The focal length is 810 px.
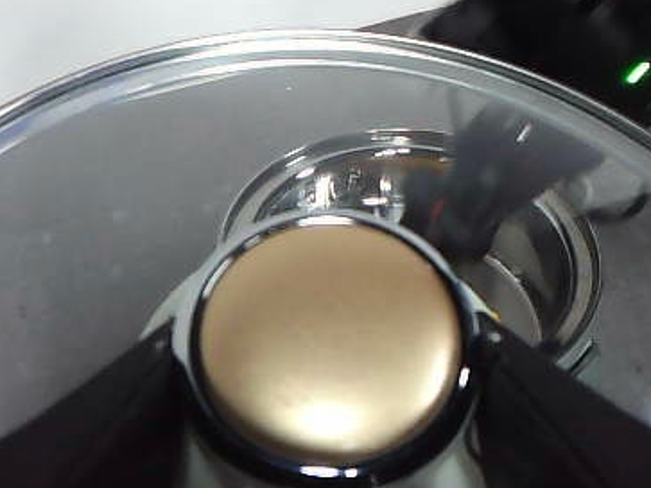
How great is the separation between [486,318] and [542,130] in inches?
3.58

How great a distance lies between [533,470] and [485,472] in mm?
19

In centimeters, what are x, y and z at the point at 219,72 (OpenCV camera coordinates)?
(-2.6, -4.2, 19.5)

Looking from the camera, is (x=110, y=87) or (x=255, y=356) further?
(x=110, y=87)

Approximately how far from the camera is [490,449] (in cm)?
11.4

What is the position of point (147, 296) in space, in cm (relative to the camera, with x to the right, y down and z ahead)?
(-14.3, 4.2, 66.1)

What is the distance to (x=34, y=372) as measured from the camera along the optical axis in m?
0.61

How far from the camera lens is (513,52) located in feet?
1.18

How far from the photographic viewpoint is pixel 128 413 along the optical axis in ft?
0.32

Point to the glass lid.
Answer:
(11, 230)

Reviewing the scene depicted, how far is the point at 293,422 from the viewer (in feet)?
0.33

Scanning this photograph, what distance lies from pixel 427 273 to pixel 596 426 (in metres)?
0.03

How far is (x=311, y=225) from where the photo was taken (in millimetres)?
114

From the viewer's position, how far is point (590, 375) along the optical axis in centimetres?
58.3

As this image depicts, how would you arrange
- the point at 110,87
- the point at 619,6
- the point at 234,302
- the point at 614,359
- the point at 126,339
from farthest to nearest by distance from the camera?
the point at 126,339 → the point at 614,359 → the point at 619,6 → the point at 110,87 → the point at 234,302

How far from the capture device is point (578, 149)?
7.97 inches

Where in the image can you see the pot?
(538,266)

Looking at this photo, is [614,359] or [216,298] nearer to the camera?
[216,298]

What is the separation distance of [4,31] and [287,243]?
75.2 centimetres
